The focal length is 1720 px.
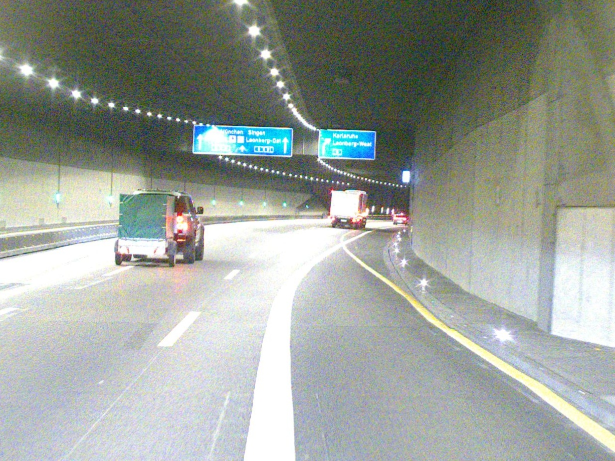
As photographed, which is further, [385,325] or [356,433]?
[385,325]

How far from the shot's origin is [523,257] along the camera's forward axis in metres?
25.4

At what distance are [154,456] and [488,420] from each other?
2990mm

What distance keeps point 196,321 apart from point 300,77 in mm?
26133

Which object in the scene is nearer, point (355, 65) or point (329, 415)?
point (329, 415)

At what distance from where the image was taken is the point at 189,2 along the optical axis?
30769 millimetres

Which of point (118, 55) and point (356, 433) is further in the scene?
point (118, 55)

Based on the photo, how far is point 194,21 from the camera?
34.0 meters

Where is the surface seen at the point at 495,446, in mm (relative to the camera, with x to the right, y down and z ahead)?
(1208, 1384, 11049)

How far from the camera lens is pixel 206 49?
40421mm

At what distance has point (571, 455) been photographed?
1069 centimetres

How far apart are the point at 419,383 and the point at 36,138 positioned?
62488 mm

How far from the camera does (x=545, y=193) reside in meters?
23.1

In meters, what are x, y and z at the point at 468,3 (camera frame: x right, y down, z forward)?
(2.75, -3.84, 29.20)

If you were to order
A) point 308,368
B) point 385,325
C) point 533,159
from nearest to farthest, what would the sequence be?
point 308,368 < point 385,325 < point 533,159

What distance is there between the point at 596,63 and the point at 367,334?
13.7 feet

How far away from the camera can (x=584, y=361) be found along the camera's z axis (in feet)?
54.4

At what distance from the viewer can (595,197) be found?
2020cm

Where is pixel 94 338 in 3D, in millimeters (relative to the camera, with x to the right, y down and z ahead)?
(-2396, 1211, 19392)

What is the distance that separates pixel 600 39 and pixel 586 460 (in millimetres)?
10474

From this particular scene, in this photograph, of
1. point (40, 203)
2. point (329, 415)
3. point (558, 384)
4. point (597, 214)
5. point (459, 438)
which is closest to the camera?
point (459, 438)

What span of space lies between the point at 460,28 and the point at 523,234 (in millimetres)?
8643

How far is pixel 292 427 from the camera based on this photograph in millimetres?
11758
